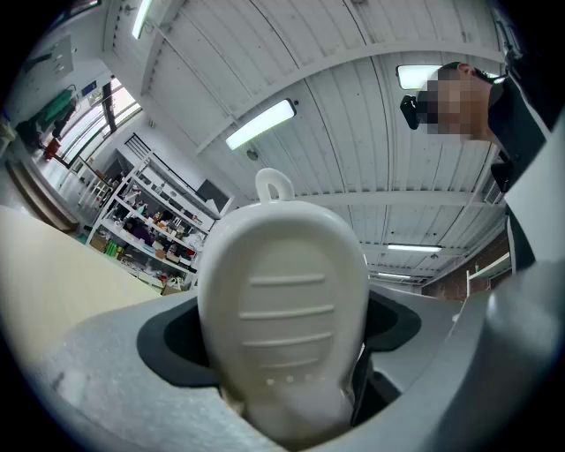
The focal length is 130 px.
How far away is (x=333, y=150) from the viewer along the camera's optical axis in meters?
1.565

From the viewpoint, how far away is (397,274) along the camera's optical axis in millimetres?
3504

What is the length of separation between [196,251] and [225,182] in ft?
5.542

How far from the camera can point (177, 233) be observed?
1.920 meters

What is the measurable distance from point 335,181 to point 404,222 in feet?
5.383

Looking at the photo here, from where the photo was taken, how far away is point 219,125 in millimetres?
1574

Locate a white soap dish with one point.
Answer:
(283, 304)

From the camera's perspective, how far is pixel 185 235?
2.098 metres

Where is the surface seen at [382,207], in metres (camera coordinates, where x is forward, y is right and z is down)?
(2.002, 1.740, -0.243)

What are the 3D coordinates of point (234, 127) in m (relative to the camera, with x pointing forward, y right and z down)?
(1.676, -0.726, -1.409)

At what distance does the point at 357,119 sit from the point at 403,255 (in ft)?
12.299

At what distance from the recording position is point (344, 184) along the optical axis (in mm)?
1972

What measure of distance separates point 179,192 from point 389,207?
151.36 inches

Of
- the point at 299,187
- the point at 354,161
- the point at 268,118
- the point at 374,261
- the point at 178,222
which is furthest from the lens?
the point at 178,222

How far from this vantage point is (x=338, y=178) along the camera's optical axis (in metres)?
1.926

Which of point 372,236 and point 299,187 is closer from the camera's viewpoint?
point 299,187

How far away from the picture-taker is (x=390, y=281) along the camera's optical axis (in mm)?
4086

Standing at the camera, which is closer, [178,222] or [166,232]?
[166,232]
